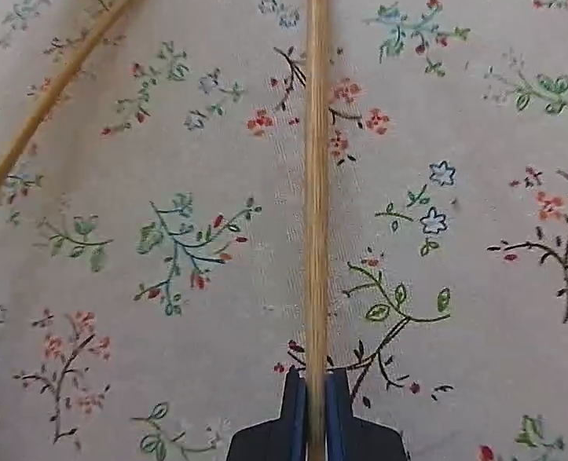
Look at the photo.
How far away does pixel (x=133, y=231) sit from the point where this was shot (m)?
0.191 meters

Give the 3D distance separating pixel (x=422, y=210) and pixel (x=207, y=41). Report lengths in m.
0.125 meters

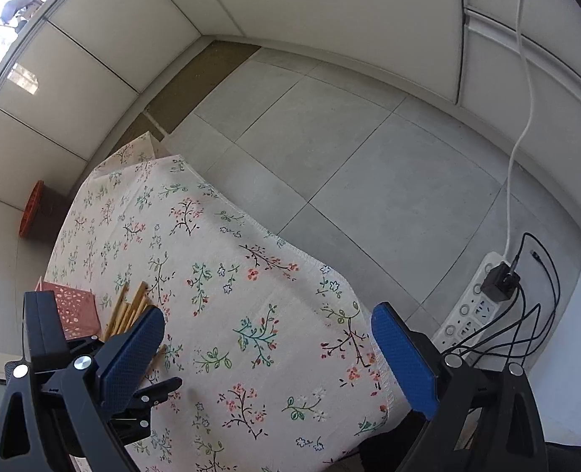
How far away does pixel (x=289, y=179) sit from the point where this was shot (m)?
0.567 meters

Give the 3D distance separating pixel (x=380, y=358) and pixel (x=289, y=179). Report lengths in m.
0.456 meters

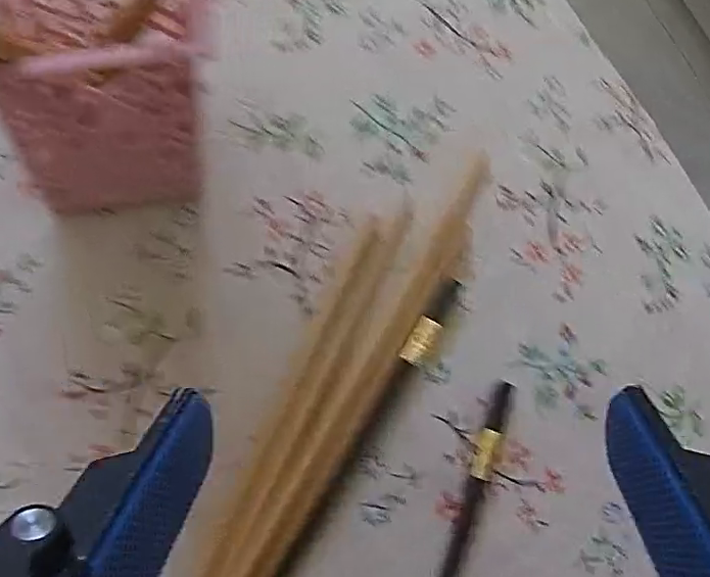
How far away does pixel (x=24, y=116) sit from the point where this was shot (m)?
0.175 meters

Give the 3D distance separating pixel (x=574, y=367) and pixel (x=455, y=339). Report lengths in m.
0.056 meters

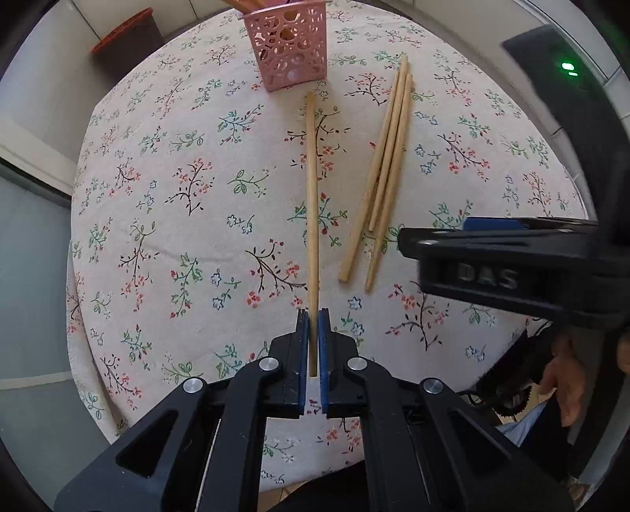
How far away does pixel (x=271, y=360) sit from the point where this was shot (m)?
0.078 meters

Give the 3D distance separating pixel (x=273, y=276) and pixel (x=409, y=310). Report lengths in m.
0.103 meters

